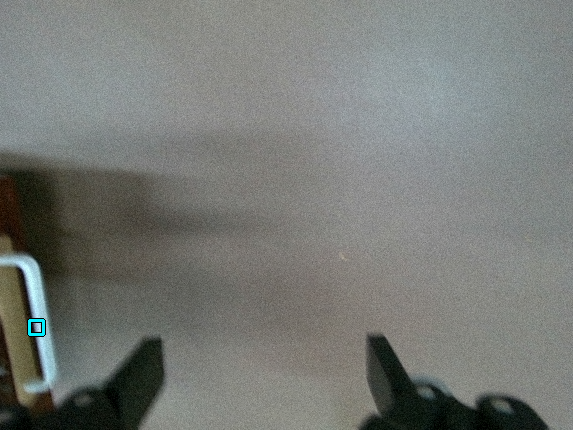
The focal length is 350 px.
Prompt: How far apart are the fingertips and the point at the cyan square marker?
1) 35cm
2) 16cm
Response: 1

